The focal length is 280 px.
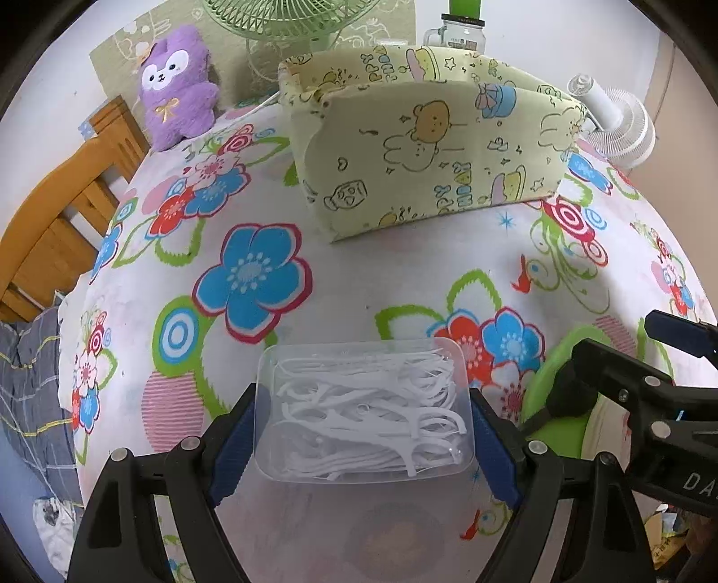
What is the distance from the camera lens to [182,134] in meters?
0.300

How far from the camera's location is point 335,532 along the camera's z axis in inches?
4.03

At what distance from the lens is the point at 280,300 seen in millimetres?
160

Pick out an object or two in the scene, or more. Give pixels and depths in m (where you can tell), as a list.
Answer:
- purple plush toy (177, 85)
- floral tablecloth (404, 278): 0.161 m
- green fan (287, 17)
- wooden chair (59, 224)

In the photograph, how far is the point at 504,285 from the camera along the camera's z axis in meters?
0.154

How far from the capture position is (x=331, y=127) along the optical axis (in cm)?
9.7

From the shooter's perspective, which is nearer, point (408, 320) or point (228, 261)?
point (408, 320)

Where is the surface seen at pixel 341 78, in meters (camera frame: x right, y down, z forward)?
(-0.019, -0.211, 0.179)

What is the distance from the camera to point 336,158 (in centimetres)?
11.5

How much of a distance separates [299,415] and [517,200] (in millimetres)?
206

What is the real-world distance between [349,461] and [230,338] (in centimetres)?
10.2

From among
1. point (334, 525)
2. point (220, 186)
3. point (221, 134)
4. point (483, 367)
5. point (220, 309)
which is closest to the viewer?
point (334, 525)

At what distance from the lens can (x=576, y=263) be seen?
0.157 m

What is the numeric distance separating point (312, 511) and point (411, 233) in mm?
173

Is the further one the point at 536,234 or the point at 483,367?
the point at 536,234

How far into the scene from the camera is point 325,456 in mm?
95

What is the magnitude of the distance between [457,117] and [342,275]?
111mm

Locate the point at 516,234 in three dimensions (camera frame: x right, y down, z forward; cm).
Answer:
(11.1, -5.7, 17.1)
